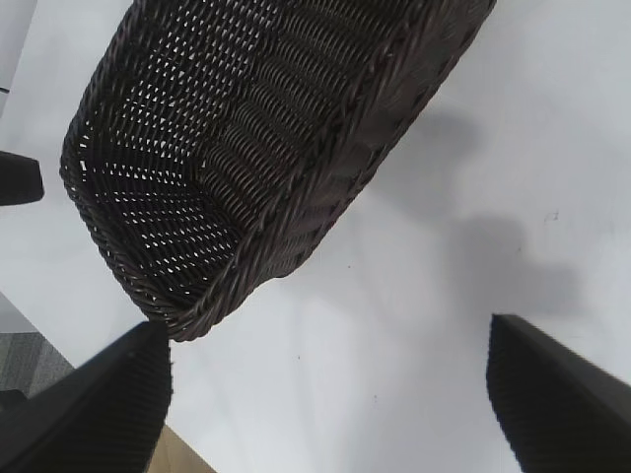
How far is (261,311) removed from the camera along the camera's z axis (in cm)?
33.2

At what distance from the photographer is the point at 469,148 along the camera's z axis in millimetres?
276

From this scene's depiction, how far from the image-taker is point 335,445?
0.288m

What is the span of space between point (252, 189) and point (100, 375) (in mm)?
246

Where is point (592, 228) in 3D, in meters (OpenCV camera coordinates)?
(0.124, 0.001, 0.231)

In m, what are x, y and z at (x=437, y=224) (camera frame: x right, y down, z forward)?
(0.065, -0.001, 0.276)

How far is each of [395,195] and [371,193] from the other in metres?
0.016

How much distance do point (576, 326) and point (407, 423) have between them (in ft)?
0.322

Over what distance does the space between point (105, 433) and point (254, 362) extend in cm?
24.4

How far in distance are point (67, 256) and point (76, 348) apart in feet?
0.270

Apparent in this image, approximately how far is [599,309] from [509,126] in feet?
0.328

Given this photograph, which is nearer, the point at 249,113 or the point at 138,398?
the point at 138,398

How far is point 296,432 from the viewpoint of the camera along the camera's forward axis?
30.4 centimetres

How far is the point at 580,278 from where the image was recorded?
0.754 feet

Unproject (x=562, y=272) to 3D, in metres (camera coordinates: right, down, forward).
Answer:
(0.113, 0.022, 0.237)

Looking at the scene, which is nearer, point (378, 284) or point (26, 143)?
point (378, 284)

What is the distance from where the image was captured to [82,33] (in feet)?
1.655

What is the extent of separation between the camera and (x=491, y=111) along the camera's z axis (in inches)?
10.63

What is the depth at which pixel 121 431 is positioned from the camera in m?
0.097

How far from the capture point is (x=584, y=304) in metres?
0.226

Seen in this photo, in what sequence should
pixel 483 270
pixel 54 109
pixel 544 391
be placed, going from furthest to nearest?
pixel 54 109
pixel 483 270
pixel 544 391

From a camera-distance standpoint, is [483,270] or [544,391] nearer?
[544,391]

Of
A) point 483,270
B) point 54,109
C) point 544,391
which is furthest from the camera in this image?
point 54,109
